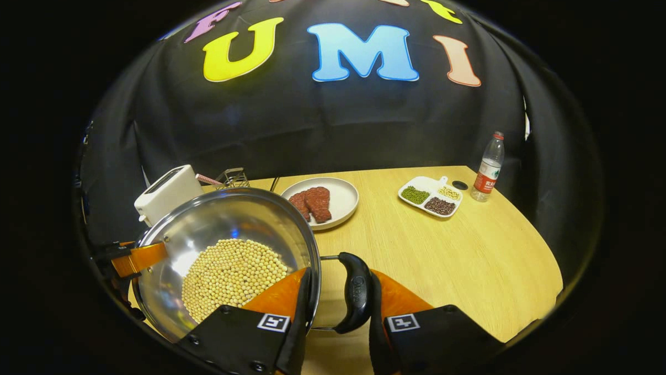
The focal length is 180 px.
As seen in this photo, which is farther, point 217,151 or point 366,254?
point 217,151

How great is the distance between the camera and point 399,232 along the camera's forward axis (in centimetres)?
34.0

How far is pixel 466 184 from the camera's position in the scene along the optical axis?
1.526 ft

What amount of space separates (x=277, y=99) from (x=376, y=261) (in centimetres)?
58.3

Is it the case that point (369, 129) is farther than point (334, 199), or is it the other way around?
point (369, 129)

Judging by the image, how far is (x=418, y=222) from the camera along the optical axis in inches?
14.04

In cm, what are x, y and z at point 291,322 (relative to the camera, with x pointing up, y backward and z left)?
(-7.5, -6.1, 2.1)

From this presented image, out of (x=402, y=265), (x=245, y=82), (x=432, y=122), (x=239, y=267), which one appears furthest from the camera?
(x=432, y=122)

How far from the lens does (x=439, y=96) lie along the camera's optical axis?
46.8 centimetres

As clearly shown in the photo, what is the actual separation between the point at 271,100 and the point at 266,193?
45.5 cm

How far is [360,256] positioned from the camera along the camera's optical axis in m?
0.302

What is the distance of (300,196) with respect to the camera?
45.3cm

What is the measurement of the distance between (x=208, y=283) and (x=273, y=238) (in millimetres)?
126

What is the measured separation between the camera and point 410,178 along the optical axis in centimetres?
53.5

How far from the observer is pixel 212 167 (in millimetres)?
605

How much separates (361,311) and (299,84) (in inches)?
24.08

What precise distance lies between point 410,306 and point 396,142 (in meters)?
0.592

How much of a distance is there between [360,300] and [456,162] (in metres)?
0.745

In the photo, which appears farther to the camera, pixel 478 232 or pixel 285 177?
pixel 285 177

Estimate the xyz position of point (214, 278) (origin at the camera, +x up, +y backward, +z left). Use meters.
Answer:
(-0.134, -0.167, 0.159)

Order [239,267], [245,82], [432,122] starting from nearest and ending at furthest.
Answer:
[239,267], [245,82], [432,122]

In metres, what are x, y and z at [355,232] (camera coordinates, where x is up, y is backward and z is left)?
(-0.108, -0.359, -0.048)

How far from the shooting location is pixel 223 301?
0.457 ft
